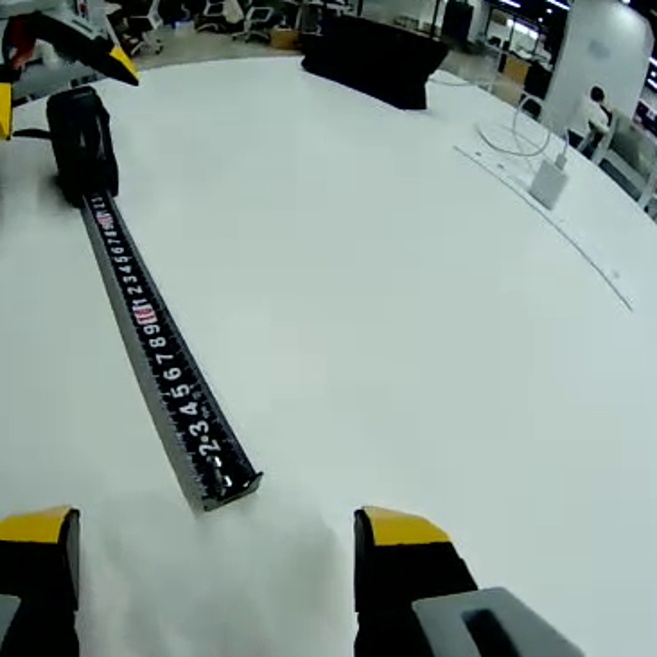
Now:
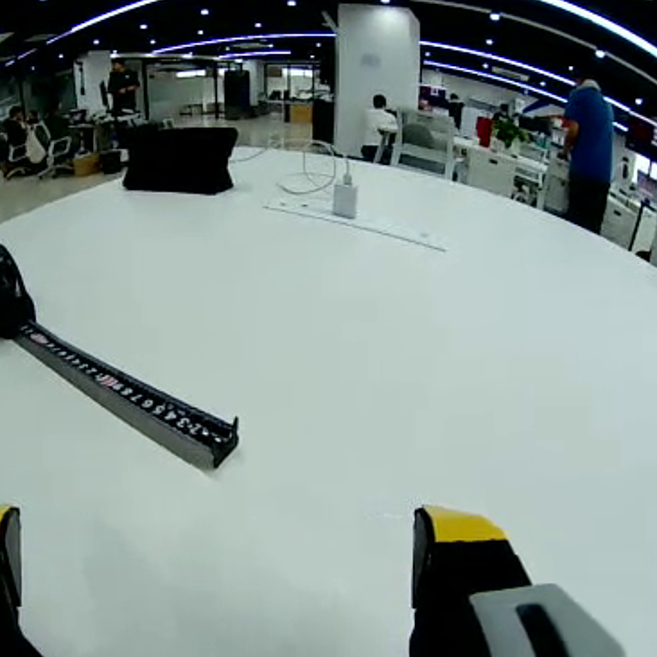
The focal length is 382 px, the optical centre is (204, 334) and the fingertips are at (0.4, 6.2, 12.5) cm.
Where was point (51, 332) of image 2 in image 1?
[121, 215]
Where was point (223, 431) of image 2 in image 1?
[242, 472]
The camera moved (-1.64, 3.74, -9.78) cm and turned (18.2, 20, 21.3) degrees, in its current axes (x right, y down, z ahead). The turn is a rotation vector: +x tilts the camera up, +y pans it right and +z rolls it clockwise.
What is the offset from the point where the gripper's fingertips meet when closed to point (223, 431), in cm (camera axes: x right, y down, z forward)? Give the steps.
Match in image 1: (242, 472)
Lens distortion: small
Corrected for the turn = (242, 472) rotated by (-18.2, -20, -21.3) degrees = (187, 629)
Shift in y = 629 - 431 = 198 px
Pixels from centre = 629 - 334 = 295 px
Depth = (focal length × move down - pixels from centre × move ahead) / shift = (382 × 3.74 - 295 × (-9.78)) / 198 = (1428.68 - (-2885.1)) / 198 = 4313.78 / 198 = 21.8 cm
Right of the camera ≈ 1.1 cm
Down from the camera ≈ 5.7 cm
From the fingertips = (right, down, depth) - fingertips = (1.1, 5.7, 21.8) - (0.4, 6.2, 12.5) = (0.7, -0.5, 9.3) cm
If I closed now, would that point be between the fingertips? no
